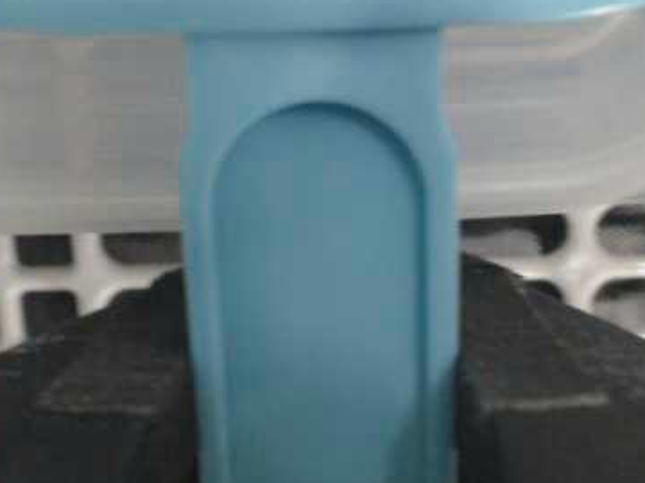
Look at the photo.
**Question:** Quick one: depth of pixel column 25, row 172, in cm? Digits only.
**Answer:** 11.8

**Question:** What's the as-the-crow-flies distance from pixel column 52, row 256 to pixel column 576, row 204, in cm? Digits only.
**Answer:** 11.7

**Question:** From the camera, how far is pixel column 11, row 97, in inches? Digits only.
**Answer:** 4.5

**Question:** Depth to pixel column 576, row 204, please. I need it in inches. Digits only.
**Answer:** 4.6

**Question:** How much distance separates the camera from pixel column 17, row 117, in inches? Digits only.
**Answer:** 4.6

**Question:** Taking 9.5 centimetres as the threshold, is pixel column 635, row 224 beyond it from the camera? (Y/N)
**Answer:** Y

